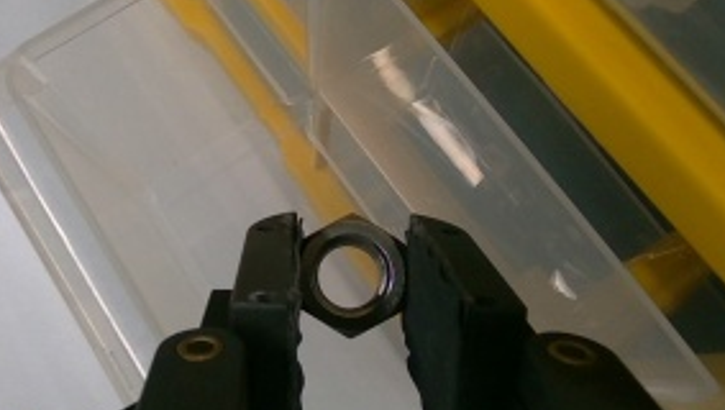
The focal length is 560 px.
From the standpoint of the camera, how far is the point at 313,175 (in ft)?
0.95

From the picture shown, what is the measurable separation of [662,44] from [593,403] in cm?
5.5

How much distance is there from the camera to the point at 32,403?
250 mm

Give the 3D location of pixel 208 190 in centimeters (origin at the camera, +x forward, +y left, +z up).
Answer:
(29.0, 8.2, 0.8)

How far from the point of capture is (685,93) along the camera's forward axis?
0.09 meters

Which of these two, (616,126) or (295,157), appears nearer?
(616,126)

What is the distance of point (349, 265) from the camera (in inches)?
11.05

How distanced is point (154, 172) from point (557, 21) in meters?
0.24

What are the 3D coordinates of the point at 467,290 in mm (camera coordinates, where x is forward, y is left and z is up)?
(78, -14, -12)

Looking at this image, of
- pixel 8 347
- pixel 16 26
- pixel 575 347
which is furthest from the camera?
pixel 16 26

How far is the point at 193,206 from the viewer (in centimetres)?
28.6

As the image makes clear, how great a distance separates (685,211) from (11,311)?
11.36 inches

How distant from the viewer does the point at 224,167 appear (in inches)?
11.58

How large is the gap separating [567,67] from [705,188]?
0.087ft

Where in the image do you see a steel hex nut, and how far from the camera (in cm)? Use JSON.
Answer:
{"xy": [352, 270], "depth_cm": 28.0}

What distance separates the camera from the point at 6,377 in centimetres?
25.2

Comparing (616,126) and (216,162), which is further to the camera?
(216,162)

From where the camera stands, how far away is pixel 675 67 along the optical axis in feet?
0.29
